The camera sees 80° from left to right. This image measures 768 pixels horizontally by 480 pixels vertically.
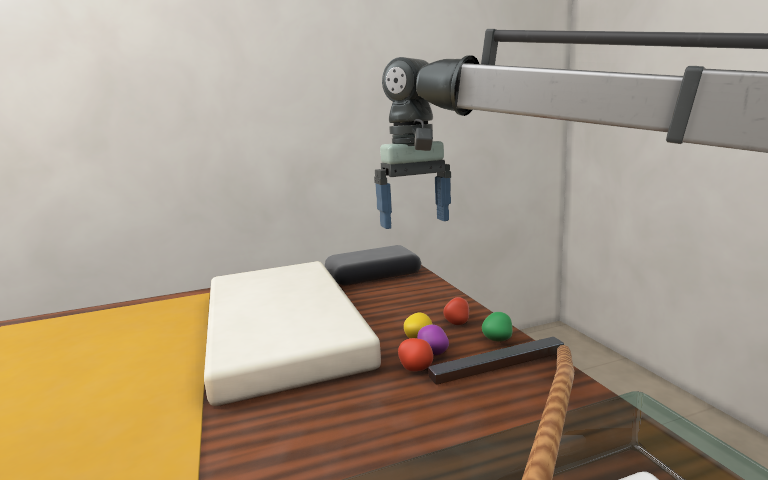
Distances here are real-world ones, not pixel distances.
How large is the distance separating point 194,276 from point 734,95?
1.77 metres

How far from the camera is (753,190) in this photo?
148.8 cm

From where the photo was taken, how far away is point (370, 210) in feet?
6.58

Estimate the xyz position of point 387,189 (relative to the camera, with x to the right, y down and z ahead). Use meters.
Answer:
(0.006, -0.081, 0.738)

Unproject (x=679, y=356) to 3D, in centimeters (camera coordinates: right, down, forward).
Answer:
(117.2, 46.2, 182.9)

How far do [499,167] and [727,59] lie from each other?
0.92 metres

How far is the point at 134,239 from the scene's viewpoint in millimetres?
1725

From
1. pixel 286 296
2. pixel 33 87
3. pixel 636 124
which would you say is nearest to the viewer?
pixel 636 124

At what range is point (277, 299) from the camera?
0.86 meters

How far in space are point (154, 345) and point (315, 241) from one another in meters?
1.16

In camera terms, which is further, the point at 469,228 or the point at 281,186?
the point at 469,228

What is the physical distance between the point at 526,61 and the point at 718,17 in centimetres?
73.9

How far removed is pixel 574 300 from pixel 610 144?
2.656ft

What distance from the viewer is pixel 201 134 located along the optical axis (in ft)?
5.65

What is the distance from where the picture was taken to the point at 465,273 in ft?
7.34

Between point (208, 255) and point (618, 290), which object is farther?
point (618, 290)

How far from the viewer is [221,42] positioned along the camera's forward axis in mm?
1677

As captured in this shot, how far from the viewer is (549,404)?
44.2 centimetres

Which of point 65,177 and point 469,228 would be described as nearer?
point 65,177

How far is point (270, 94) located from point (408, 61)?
121.6cm

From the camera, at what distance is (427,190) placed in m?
2.07

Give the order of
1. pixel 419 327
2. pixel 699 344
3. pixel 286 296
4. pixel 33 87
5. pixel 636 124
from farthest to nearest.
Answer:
pixel 699 344
pixel 33 87
pixel 286 296
pixel 419 327
pixel 636 124

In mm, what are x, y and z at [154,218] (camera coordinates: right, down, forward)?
(-862, -81, 1731)
